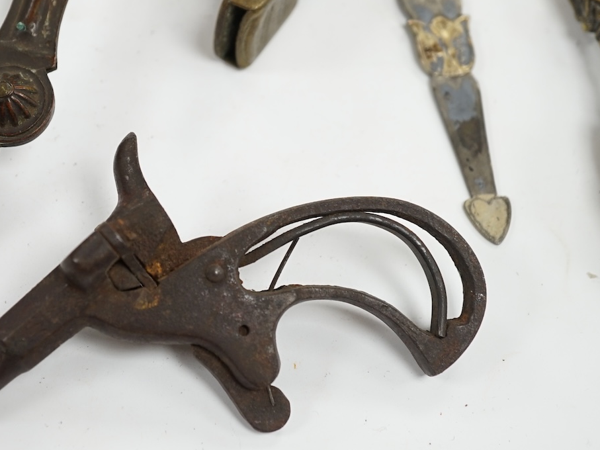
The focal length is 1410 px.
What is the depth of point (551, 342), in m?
0.302
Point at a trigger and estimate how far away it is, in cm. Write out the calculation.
Position in the image: (245, 399)
Edge pixels: (192, 349), (284, 425)
Apparent size = sqrt((284 - 192)^2 + (425 - 349)^2) = 119 px
True size: about 2.4 cm
Depth = focal length * true size / apparent size = 1410 * 2.4 / 119 = 28.4 cm
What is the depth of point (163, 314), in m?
0.276
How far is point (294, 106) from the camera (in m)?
0.325
